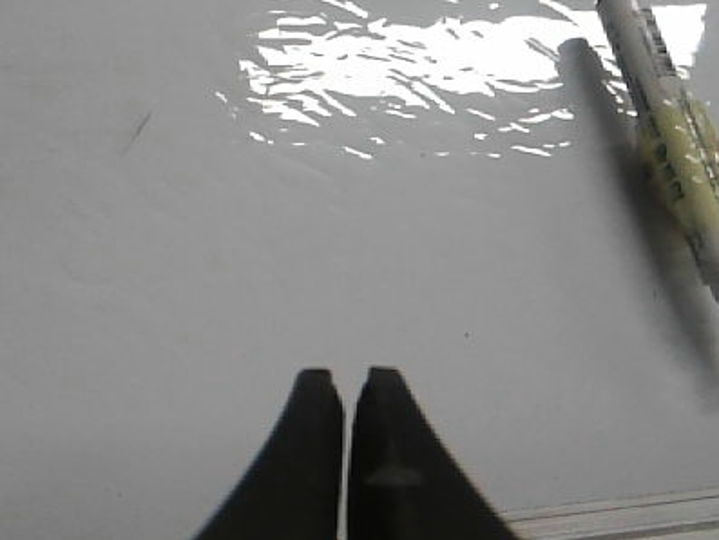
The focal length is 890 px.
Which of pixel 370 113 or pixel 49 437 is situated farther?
pixel 370 113

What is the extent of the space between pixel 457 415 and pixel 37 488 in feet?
0.37

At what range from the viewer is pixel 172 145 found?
274 millimetres

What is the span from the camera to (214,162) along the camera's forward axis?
27.4 cm

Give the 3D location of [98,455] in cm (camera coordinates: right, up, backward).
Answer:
(-6.9, -4.9, -24.3)

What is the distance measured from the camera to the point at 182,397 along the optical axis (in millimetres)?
251

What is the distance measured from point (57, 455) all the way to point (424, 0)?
184 millimetres

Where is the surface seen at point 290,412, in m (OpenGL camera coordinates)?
(-0.008, -0.015, -0.100)

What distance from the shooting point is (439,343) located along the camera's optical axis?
0.26m

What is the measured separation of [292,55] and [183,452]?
0.13 m

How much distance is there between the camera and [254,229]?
26.9 cm

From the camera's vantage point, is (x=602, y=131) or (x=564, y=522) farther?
(x=602, y=131)

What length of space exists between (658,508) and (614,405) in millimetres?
29

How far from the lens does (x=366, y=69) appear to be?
0.29m

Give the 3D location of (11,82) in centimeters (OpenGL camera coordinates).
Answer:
(-10.8, 5.8, -27.3)

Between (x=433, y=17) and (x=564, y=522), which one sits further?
(x=433, y=17)

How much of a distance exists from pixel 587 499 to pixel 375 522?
0.18 meters

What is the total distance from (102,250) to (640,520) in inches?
6.62

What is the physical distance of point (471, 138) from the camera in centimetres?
28.7

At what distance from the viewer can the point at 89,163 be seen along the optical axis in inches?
10.58

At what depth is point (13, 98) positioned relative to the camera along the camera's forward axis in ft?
0.89
